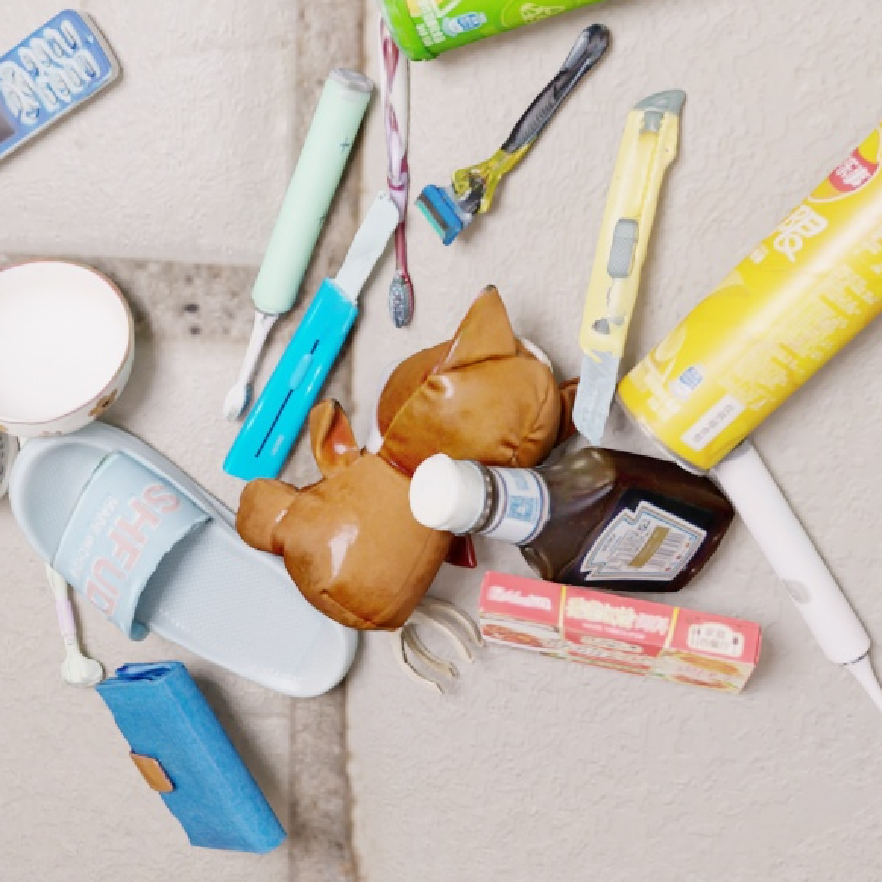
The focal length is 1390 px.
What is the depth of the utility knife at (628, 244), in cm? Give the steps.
Edges: (666, 89), (579, 433)
Actual size across the view ~ 19.1 cm
Size in pixels = sqrt((666 - 579)**2 + (433 - 89)**2) = 355 px
Depth = focal length * actual size / size in pixels = 1390 * 19.1 / 355 = 74.8 cm
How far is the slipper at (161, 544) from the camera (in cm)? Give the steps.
Edges: (24, 445), (322, 694)
Actual size across the view ~ 24.0 cm
Size in pixels = sqrt((322 - 24)**2 + (694 - 445)**2) = 388 px
Depth = focal length * actual size / size in pixels = 1390 * 24.0 / 388 = 86.0 cm
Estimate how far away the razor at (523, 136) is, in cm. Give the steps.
Edges: (429, 221), (611, 39)
Actual size across the view ~ 14.1 cm
Size in pixels = sqrt((611 - 429)**2 + (221 - 39)**2) = 257 px
Depth = focal length * actual size / size in pixels = 1390 * 14.1 / 257 = 76.3 cm
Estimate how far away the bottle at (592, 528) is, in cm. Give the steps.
Edges: (410, 491), (724, 536)
Actual size across the view ~ 16.8 cm
Size in pixels = sqrt((724 - 410)**2 + (536 - 491)**2) = 317 px
Depth = focal length * actual size / size in pixels = 1390 * 16.8 / 317 = 73.7 cm
